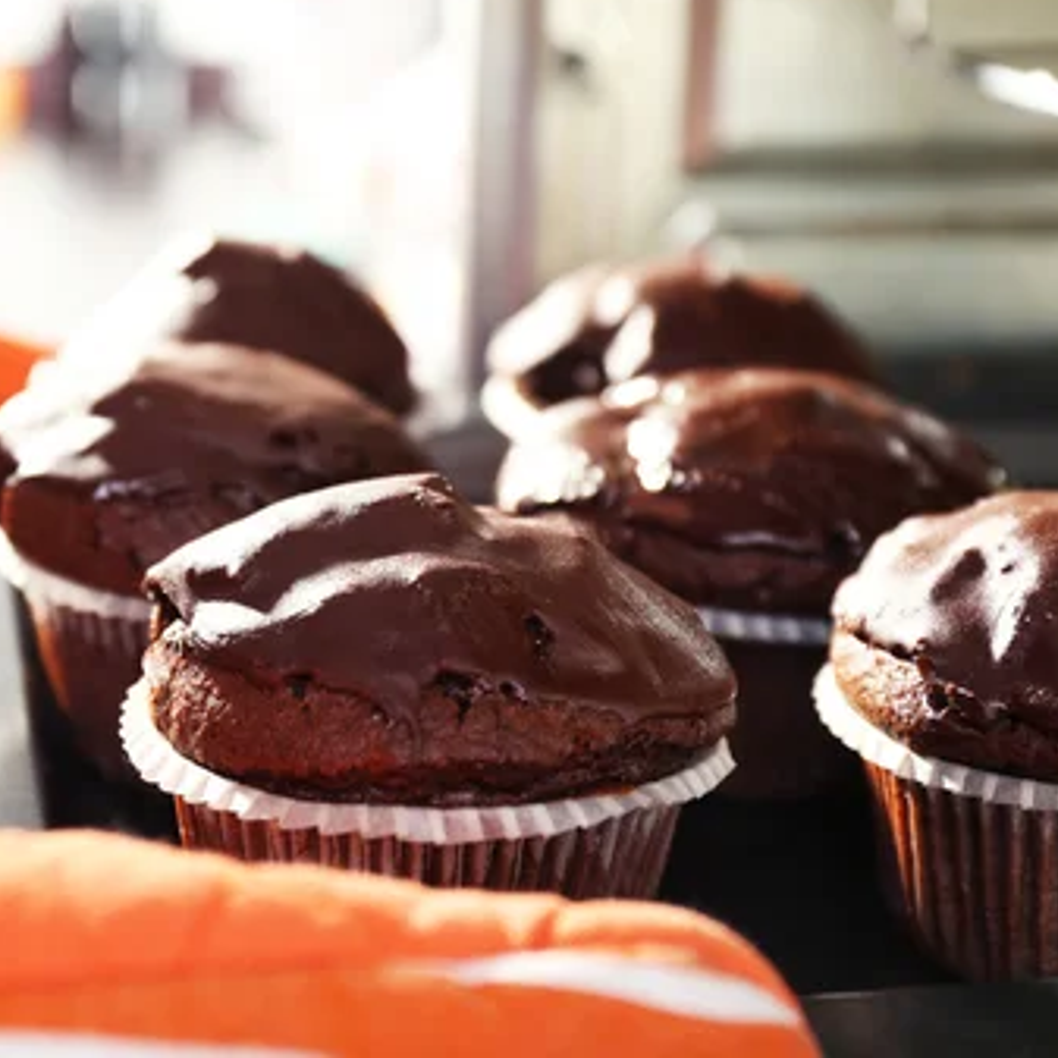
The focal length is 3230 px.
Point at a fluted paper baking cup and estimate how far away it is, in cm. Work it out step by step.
Location: (400, 814)
Edges: (142, 777), (701, 795)
Apparent size = sqrt((701 - 142)**2 + (795 - 777)**2) = 559 px
Real size ~ 6.9 cm
Distance = focal length * real size / apparent size = 3230 * 6.9 / 559 = 39.9 cm
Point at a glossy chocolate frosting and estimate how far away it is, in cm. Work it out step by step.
Location: (434, 607)
Edges: (152, 569), (723, 657)
Apparent size = sqrt((723 - 152)**2 + (657 - 569)**2) = 578 px
Real size ~ 7.1 cm
Distance = focal length * real size / apparent size = 3230 * 7.1 / 578 = 39.7 cm
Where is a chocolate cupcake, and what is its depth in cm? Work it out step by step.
Location: (425, 695)
Edges: (149, 657), (720, 739)
Apparent size = sqrt((720 - 149)**2 + (739 - 657)**2) = 577 px
Real size ~ 7.1 cm
Distance = focal length * real size / apparent size = 3230 * 7.1 / 577 = 39.7 cm
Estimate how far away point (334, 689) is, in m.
0.388
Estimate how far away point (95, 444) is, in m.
0.466
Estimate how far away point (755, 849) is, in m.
0.439
